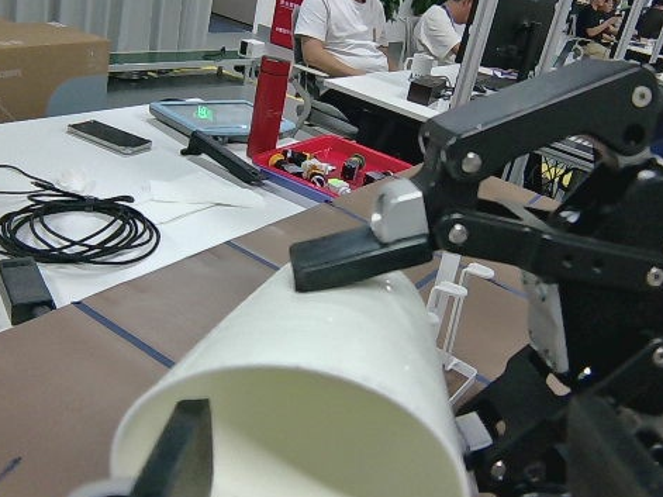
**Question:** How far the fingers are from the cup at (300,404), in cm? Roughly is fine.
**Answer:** Close to 3 centimetres.

